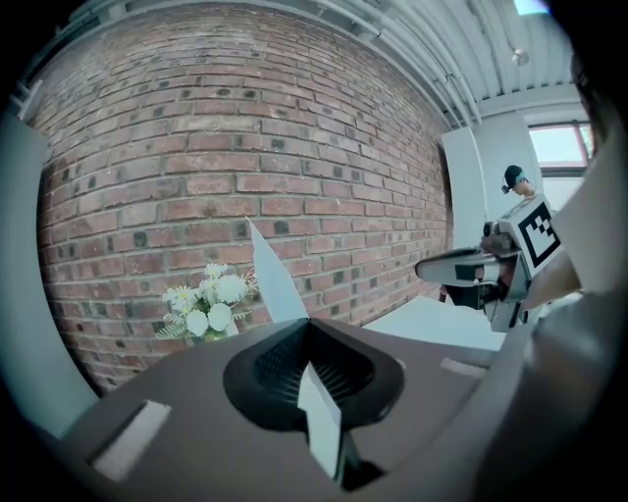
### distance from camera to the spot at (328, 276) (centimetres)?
46.7 cm

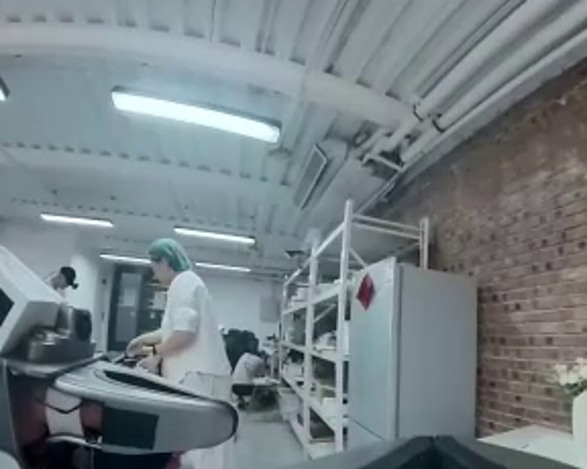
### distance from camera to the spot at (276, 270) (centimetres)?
531.5 cm

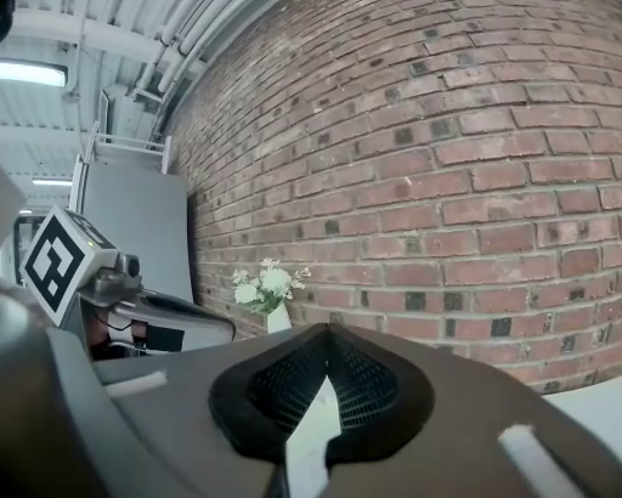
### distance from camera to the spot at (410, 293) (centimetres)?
34.3 cm

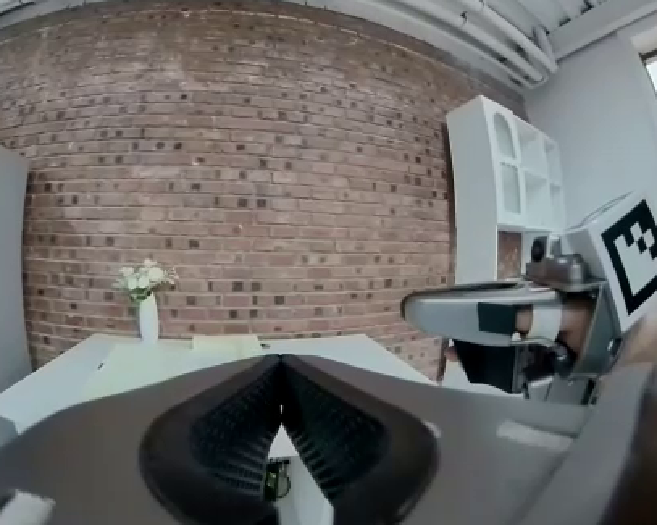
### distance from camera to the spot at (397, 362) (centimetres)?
85.5 cm

